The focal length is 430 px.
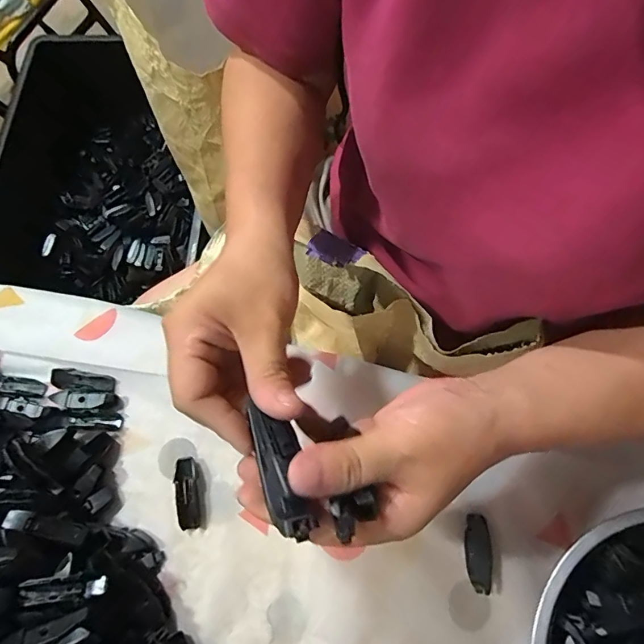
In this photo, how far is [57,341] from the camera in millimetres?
380

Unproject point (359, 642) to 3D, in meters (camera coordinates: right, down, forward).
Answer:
(0.026, 0.226, 0.304)

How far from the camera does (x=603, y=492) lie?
330mm

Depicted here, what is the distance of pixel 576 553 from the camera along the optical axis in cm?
27.4

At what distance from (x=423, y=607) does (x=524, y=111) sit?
323mm

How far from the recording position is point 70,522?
313mm

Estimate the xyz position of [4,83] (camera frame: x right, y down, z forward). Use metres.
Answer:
(-0.855, -0.643, 1.162)

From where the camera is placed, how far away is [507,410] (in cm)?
21.2

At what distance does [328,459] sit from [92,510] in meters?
0.26

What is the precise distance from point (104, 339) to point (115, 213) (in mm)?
574

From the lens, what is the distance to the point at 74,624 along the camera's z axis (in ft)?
0.87

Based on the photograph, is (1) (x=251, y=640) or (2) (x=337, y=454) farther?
(1) (x=251, y=640)

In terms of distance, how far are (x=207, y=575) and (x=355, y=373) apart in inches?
7.62

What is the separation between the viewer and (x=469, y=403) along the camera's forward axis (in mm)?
207

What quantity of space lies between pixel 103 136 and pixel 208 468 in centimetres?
91.5

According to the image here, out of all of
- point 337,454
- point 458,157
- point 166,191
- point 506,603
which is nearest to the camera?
point 337,454

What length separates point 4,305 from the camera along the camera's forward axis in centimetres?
39.9

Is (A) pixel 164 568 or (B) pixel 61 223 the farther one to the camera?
(B) pixel 61 223

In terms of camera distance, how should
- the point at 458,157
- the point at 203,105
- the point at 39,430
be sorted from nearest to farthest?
the point at 458,157 → the point at 39,430 → the point at 203,105

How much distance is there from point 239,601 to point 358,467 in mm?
222

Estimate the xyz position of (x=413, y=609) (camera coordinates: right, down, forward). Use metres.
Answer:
(0.066, 0.208, 0.311)

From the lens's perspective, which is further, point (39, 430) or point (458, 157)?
point (39, 430)

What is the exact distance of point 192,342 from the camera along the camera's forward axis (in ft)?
0.67
